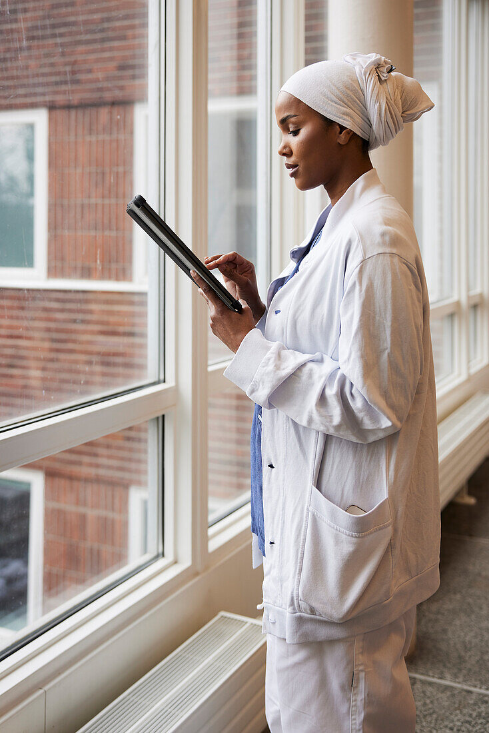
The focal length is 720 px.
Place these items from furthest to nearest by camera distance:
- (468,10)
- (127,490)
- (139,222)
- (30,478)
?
(468,10)
(127,490)
(30,478)
(139,222)

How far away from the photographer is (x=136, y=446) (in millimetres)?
2135

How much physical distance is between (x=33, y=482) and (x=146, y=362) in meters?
0.57

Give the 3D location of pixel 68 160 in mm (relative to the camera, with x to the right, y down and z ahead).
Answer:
(-447, -524, 1840)

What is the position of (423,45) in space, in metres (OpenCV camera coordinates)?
(1.16, -2.09, 4.70)

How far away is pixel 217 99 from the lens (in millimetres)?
2600

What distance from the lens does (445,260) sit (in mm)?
5168

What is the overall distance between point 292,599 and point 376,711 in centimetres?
27

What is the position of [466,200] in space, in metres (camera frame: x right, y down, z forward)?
(1.58, -1.19, 5.16)

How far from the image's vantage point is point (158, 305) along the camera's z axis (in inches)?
86.7

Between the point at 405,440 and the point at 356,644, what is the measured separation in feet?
1.28

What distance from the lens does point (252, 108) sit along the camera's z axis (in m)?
2.82

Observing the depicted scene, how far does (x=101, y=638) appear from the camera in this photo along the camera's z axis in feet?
6.02

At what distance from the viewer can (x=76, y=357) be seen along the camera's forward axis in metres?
1.88

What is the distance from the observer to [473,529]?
159 inches

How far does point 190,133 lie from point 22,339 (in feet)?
2.74

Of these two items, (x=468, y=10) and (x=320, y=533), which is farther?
(x=468, y=10)

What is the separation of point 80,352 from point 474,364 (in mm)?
4393

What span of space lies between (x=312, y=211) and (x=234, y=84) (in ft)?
2.00

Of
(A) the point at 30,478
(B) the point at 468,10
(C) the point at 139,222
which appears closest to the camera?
(C) the point at 139,222

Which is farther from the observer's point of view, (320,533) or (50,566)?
(50,566)

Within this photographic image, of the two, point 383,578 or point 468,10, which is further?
point 468,10

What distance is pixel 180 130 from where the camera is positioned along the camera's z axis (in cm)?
214
